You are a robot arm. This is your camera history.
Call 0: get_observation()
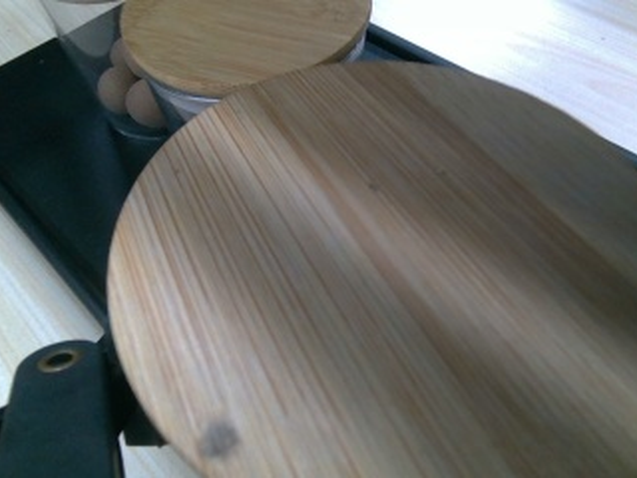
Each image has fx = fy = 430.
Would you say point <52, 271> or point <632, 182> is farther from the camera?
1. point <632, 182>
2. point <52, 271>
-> 2
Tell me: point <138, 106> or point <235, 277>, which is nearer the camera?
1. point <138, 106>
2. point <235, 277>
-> 2
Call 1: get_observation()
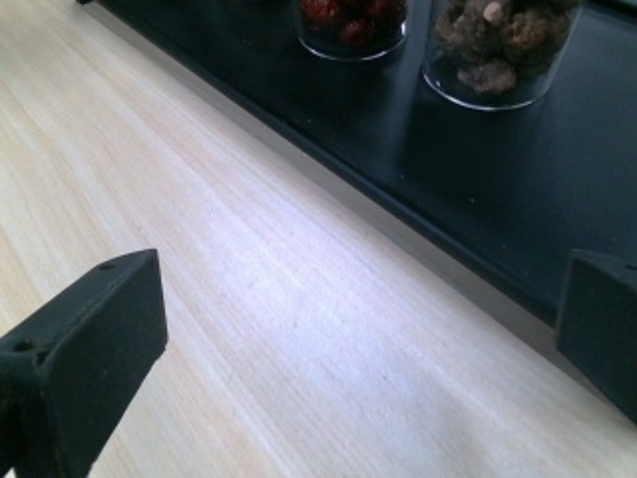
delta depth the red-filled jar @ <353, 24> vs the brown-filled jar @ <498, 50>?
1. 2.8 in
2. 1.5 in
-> 2
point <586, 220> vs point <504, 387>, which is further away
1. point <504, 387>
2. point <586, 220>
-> 2
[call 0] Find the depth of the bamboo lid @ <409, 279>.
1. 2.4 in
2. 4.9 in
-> 1
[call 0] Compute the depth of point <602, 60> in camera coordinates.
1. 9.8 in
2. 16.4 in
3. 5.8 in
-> 1
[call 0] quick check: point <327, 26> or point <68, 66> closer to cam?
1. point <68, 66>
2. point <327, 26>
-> 2
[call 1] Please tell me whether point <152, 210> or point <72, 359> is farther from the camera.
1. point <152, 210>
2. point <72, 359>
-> 1
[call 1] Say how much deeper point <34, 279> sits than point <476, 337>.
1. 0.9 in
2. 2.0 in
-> 1
